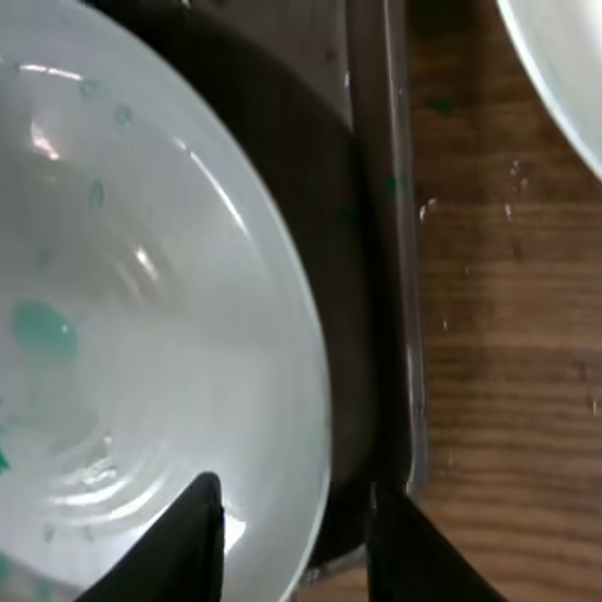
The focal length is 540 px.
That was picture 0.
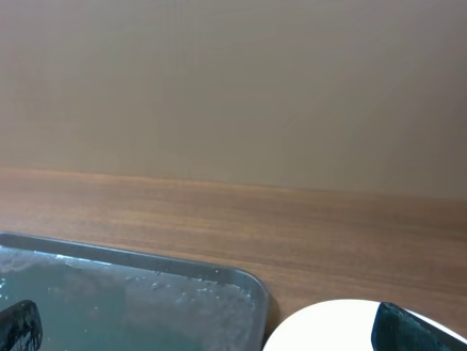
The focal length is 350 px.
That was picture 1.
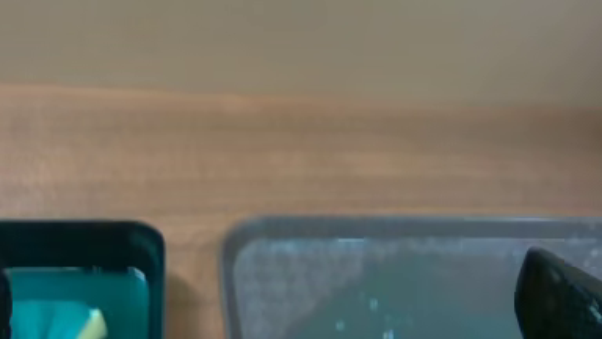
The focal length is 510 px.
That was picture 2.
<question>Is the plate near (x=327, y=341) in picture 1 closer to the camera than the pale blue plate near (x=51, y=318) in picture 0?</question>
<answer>no</answer>
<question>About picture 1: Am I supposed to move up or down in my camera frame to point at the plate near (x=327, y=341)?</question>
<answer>down</answer>
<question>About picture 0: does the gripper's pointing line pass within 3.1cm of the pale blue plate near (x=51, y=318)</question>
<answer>no</answer>
